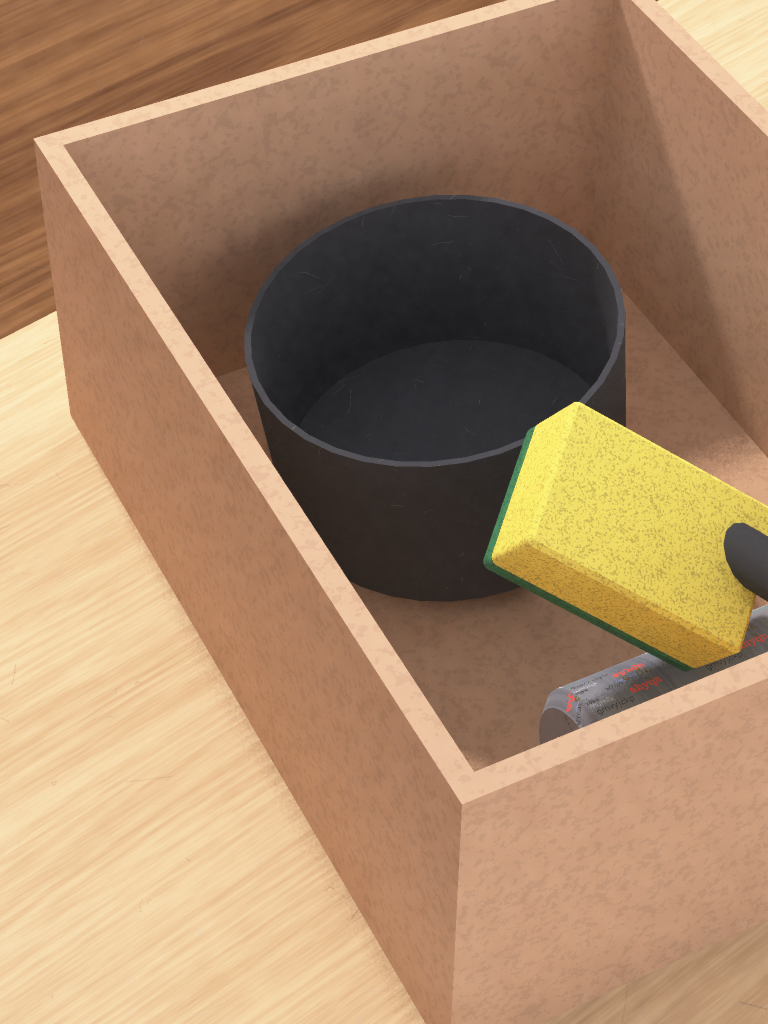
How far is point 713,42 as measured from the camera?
4.406ft

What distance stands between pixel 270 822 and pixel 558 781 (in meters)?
0.215

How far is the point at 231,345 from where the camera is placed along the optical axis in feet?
3.712

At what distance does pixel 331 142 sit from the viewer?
3.516ft

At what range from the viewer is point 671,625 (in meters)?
0.879

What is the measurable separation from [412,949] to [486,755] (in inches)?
4.99

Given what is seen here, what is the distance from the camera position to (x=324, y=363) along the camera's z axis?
1110mm

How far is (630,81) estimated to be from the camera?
1.104m

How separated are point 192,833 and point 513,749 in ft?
0.467

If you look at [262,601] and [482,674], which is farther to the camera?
[482,674]

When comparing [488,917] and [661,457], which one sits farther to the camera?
[661,457]

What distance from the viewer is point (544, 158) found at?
3.757ft

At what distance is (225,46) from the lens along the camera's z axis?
5.249ft

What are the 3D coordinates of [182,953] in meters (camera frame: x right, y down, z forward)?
(-0.081, 0.177, 0.916)

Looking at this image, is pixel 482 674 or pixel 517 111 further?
pixel 517 111

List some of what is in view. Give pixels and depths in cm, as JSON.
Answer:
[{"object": "pot", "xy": [434, 380], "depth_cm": 111.8}]

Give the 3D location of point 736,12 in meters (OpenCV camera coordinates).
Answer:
(0.211, -0.298, 1.364)

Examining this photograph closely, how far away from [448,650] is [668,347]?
0.757 ft
